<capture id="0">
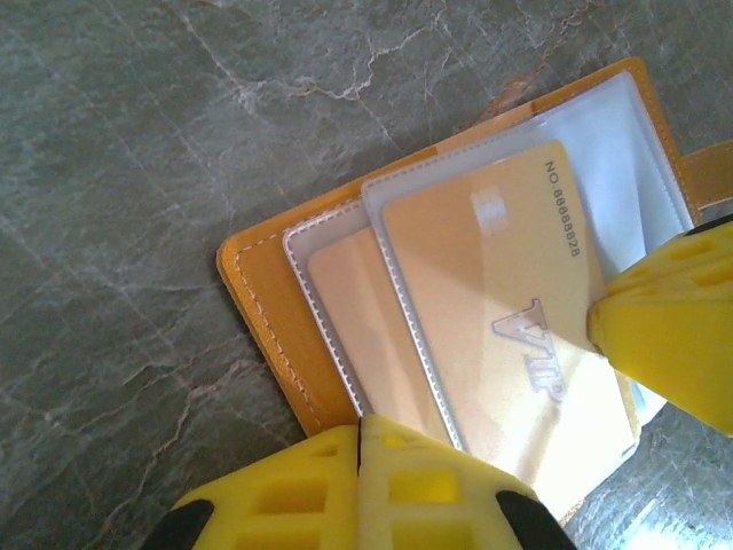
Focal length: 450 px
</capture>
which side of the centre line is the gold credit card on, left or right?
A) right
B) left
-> A) right
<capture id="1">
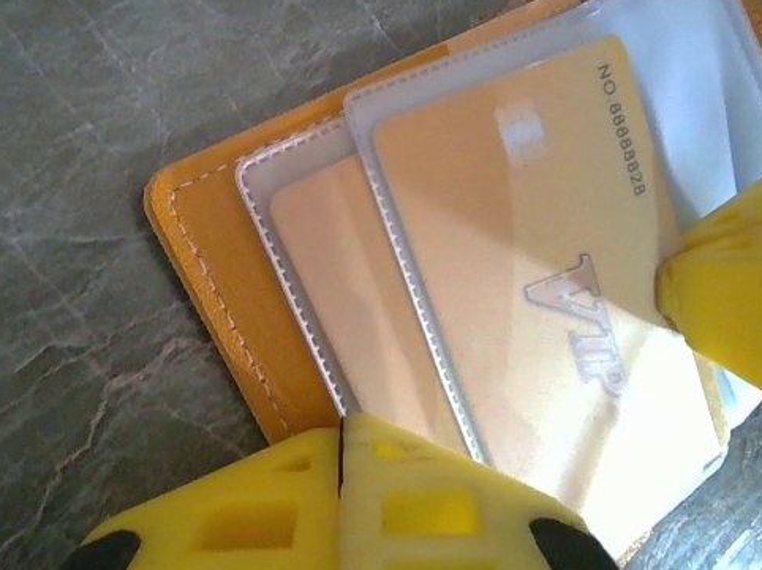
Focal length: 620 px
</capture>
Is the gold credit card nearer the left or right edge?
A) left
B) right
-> B) right
